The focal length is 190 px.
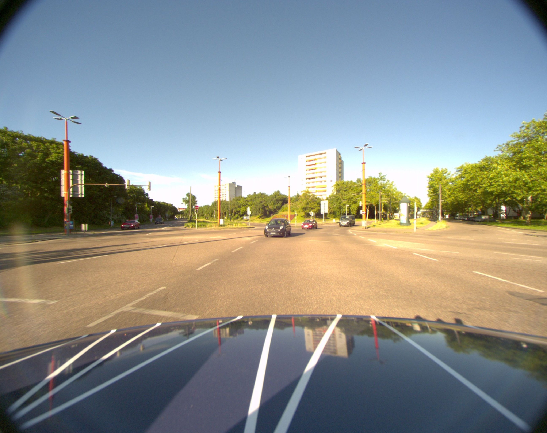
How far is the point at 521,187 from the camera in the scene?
30.6 m

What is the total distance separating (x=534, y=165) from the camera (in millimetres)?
26688

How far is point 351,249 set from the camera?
35.7 feet

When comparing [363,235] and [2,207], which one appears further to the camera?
[2,207]

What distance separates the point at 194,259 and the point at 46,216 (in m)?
37.2

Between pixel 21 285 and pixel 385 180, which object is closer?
pixel 21 285

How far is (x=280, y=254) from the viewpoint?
8934 millimetres

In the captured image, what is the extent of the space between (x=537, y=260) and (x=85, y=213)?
5007 centimetres

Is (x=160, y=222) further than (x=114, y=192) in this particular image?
Yes

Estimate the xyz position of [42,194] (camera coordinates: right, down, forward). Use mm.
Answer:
(-31795, -3268, 26327)

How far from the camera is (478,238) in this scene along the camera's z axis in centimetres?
1825

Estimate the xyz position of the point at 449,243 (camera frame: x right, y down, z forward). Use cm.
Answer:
(1283, 185, 1408)

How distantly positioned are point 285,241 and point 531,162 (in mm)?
39559

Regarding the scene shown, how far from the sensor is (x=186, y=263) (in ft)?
23.6

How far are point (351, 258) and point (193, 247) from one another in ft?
27.6

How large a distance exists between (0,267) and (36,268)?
4.80 ft

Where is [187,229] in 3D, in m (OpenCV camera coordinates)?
(-12.86, 1.59, 28.26)

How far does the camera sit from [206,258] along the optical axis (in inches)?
320

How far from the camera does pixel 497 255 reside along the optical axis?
31.2 ft

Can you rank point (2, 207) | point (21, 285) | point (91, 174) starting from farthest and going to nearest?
1. point (91, 174)
2. point (2, 207)
3. point (21, 285)

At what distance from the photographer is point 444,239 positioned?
17617 millimetres

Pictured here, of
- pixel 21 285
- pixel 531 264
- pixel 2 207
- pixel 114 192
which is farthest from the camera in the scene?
pixel 114 192

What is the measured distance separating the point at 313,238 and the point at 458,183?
46.6m
